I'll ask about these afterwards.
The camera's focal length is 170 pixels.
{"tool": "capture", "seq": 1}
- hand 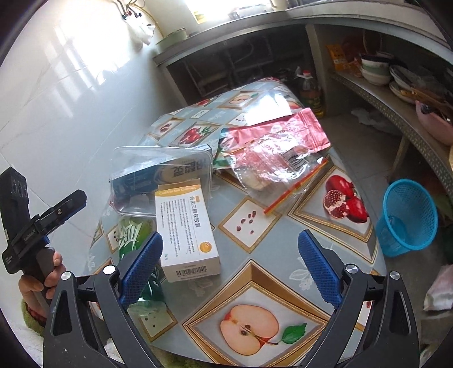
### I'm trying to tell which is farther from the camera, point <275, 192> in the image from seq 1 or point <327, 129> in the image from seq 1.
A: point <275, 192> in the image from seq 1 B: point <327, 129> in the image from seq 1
B: point <327, 129> in the image from seq 1

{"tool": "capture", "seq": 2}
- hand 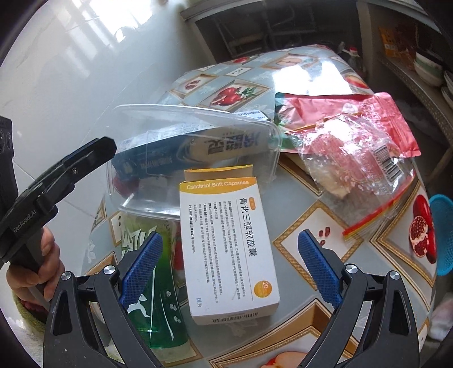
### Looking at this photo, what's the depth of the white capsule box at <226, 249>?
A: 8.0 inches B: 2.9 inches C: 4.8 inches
C: 4.8 inches

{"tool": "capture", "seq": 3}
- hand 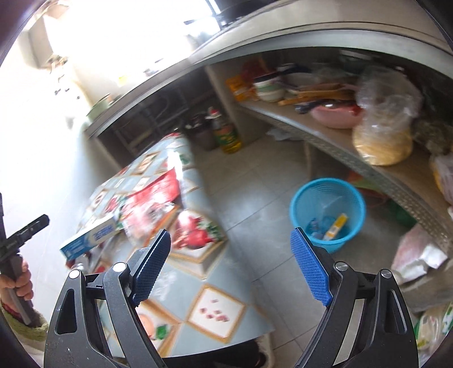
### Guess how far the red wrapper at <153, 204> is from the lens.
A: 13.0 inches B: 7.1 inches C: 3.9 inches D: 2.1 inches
A: 13.0 inches

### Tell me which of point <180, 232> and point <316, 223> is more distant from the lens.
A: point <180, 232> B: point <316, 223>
B: point <316, 223>

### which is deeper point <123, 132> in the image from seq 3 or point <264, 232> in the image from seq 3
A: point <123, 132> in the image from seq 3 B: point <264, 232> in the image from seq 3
A: point <123, 132> in the image from seq 3

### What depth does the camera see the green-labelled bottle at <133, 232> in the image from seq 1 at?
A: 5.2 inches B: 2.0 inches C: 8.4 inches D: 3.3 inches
C: 8.4 inches

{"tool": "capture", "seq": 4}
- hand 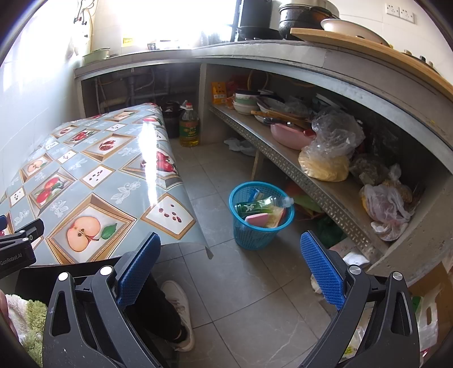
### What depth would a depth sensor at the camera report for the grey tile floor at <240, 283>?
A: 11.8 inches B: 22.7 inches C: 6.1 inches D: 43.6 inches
B: 22.7 inches

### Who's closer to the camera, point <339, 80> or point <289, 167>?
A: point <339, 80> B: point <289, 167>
A: point <339, 80>

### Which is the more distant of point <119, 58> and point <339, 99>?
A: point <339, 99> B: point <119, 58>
B: point <119, 58>

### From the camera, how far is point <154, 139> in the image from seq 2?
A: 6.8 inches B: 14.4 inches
A: 6.8 inches

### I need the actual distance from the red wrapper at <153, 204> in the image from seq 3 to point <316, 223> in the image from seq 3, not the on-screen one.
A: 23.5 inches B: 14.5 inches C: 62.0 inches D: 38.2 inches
A: 23.5 inches

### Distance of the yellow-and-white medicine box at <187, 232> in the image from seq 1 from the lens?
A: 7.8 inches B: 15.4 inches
A: 7.8 inches

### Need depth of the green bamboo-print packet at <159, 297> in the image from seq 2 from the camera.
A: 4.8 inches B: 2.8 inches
A: 4.8 inches

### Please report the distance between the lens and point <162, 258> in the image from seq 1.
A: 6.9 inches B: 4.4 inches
A: 6.9 inches

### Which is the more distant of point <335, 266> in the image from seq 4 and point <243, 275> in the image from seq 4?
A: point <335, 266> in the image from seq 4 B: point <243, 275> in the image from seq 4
B: point <243, 275> in the image from seq 4

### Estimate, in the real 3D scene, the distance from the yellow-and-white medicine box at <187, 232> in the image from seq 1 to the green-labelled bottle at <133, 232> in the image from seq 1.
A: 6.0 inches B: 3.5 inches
B: 3.5 inches

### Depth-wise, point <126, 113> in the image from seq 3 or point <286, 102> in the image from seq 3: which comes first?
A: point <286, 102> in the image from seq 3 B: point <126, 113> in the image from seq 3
A: point <286, 102> in the image from seq 3

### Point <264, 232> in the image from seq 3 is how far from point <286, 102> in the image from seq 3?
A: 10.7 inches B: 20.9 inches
B: 20.9 inches

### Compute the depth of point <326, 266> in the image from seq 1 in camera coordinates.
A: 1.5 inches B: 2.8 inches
B: 2.8 inches

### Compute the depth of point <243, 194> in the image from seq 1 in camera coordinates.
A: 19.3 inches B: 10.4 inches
B: 10.4 inches

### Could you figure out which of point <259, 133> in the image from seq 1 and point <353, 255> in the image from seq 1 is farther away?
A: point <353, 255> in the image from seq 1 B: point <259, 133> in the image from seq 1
B: point <259, 133> in the image from seq 1

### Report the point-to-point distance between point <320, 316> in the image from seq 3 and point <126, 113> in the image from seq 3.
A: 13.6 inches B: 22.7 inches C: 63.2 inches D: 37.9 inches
C: 63.2 inches

